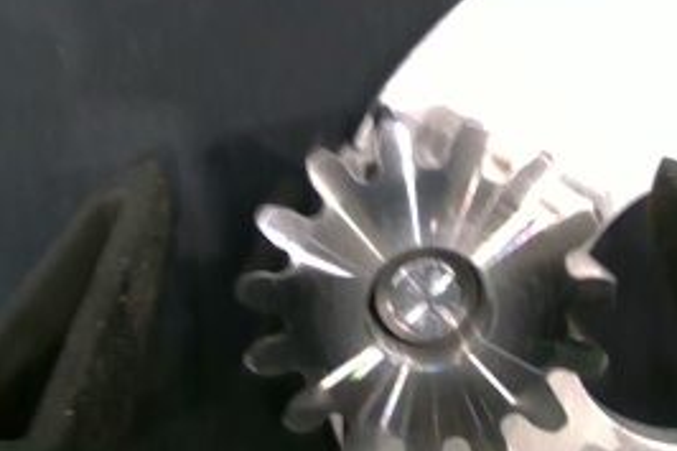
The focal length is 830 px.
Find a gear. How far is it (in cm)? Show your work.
Location: (436, 276)
Edges: (249, 275), (566, 317)
Apparent span = sqrt((566 - 249)**2 + (317 - 275)**2) = 320 px
Physical span ~ 4.2 cm
Depth = focal length * physical span / apparent span = 830 * 4.2 / 320 = 10.9 cm
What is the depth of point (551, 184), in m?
0.109
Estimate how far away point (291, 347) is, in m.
0.112
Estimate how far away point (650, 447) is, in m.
0.145
